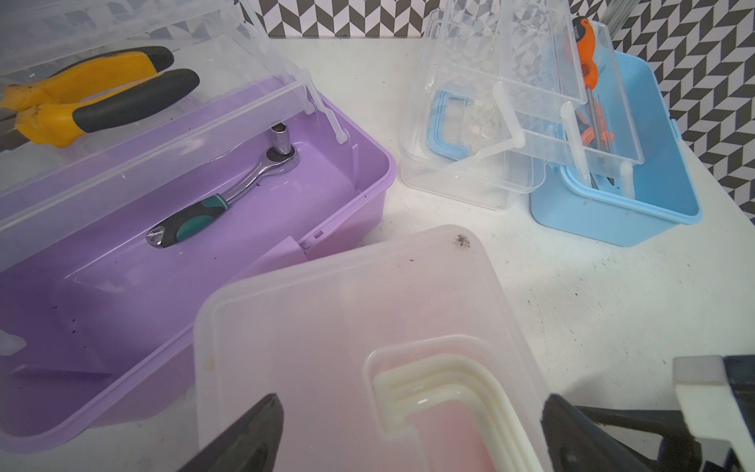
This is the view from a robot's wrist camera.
Determine how far the end effector tips are from the blue toolbox at column 653, row 184. [m] Number only.
0.424
gripper pushed 0.05 m where it points... still short of the purple toolbox at column 122, row 306?
yes
How far should the hand move laterally to line up with the purple toolbox at column 122, row 306? [m]
left by 0.225
